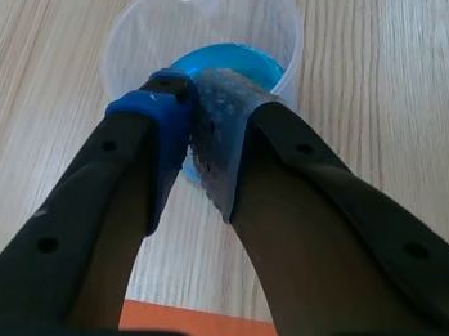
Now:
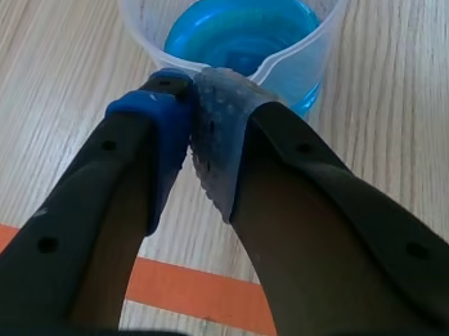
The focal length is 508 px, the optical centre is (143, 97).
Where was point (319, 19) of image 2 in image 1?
[283, 70]
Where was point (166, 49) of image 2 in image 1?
hidden
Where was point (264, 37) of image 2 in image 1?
hidden
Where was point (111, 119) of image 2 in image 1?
on the gripper
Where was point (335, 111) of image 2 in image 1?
hidden
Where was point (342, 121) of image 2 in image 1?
hidden
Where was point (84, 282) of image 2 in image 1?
on the gripper
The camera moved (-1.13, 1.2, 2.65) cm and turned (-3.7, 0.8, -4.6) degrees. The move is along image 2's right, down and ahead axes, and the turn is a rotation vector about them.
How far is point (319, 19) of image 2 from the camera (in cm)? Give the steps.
Match in image 1: (283, 70)
Lens distortion: small
Without the rotation = (283, 70) rotated by (3.7, -0.8, 4.6) degrees = (279, 48)
Shift in x = 279 − 319 = -40 px
Pixels from centre = 279 − 143 = 136 px
Depth = (focal length × move right − pixels from centre × move ahead) / shift = (508 × (-1.13) − 136 × 2.65) / (-40) = (-574.04 − 360.4) / (-40) = -934.44 / (-40) = 23.4 cm
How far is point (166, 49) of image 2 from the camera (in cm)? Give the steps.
Match in image 1: hidden, so can't triangulate
Estimated depth ≈ 25.8 cm
